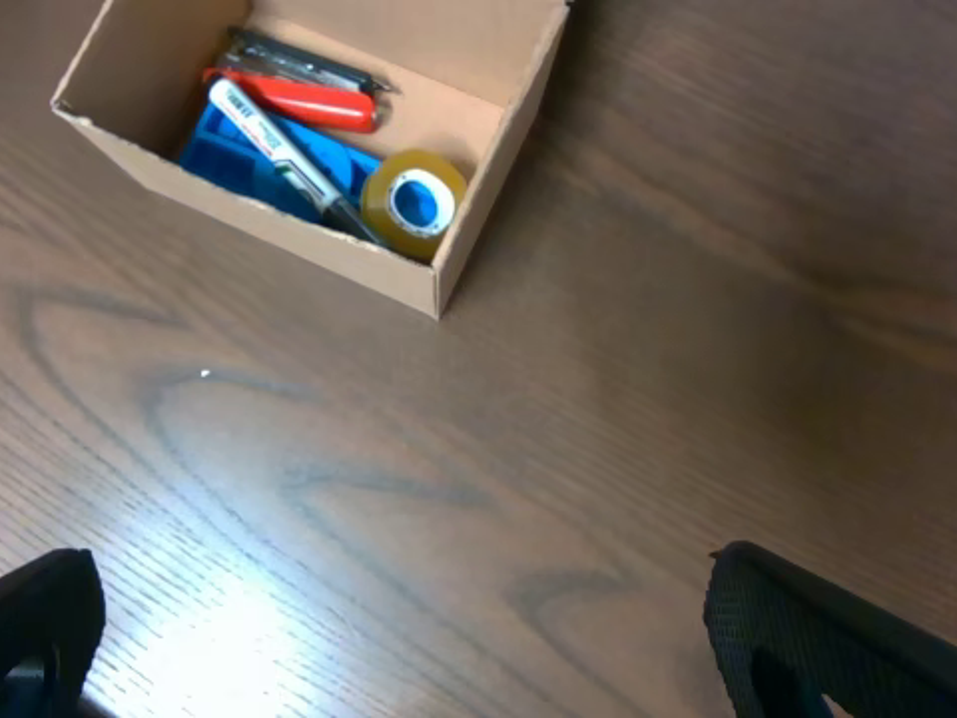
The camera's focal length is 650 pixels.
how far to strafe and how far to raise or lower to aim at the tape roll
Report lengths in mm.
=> Right 7 millimeters, up 10 millimeters
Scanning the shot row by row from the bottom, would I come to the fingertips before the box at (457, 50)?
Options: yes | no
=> yes
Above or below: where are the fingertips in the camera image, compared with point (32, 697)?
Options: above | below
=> above
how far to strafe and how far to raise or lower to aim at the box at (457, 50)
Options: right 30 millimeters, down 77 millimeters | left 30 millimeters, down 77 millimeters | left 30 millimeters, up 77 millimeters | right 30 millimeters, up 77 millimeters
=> right 30 millimeters, up 77 millimeters
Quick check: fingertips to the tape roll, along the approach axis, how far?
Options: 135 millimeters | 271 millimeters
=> 271 millimeters
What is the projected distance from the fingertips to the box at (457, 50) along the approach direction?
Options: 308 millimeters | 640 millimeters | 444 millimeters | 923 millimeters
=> 308 millimeters
